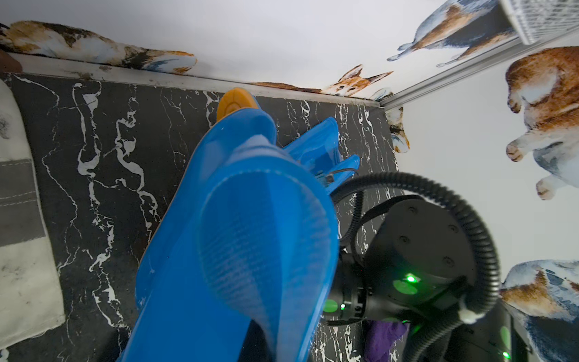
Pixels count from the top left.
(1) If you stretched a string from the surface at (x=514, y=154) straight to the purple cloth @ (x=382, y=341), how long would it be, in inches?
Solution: 20.7 inches
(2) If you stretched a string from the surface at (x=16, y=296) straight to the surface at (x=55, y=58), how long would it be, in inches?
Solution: 9.8 inches
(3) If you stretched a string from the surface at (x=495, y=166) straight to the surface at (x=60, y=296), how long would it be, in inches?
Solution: 34.3 inches
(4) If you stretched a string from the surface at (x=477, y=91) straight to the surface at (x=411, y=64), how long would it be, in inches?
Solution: 8.5 inches
